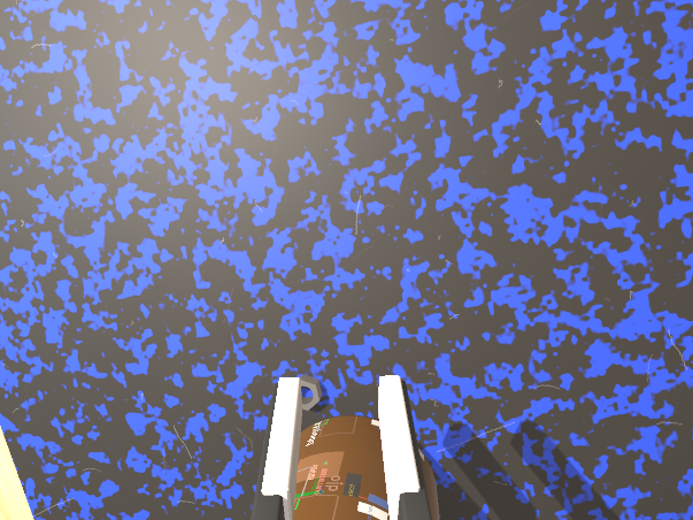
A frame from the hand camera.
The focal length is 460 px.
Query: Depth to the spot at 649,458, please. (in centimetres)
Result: about 19.5 centimetres
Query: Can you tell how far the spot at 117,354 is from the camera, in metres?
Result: about 0.222 metres
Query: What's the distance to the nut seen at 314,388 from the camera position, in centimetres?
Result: about 20.3 centimetres
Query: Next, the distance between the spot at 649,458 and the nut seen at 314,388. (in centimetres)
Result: about 14.6 centimetres
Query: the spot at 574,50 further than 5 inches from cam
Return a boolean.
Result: true
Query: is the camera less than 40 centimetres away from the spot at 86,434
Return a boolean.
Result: true
